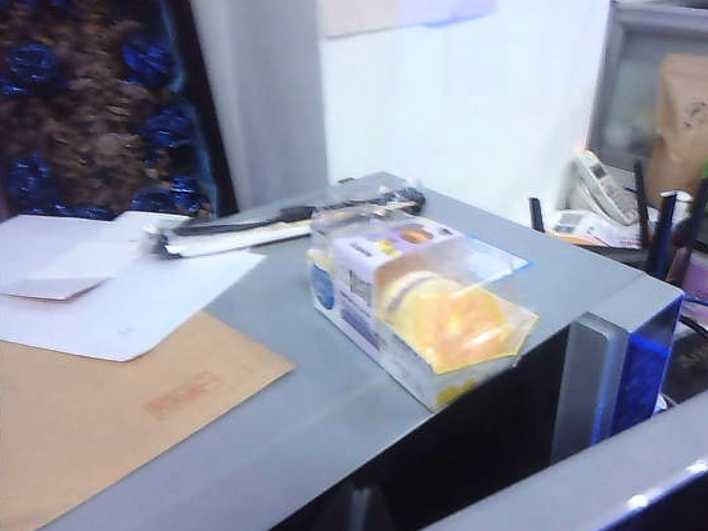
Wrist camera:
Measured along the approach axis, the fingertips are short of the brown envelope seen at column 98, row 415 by 143 millimetres.
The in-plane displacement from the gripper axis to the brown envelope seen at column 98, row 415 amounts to 144 millimetres left and 121 millimetres down.
